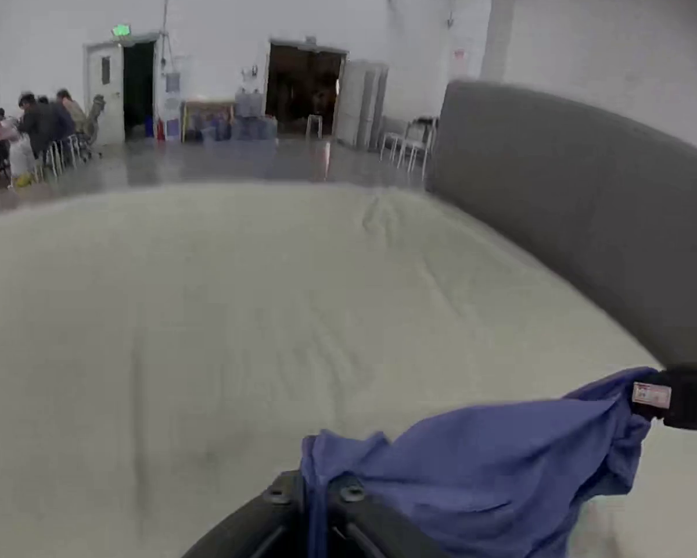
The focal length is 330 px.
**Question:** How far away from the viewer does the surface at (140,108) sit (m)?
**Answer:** 5.139 m

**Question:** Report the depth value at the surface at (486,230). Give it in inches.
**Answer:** 41.8 in

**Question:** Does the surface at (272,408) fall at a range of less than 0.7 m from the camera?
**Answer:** yep

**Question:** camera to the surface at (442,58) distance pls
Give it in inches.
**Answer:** 277.5 in

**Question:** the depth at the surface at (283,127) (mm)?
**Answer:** 6922 mm

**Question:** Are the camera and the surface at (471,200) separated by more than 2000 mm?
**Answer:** nope

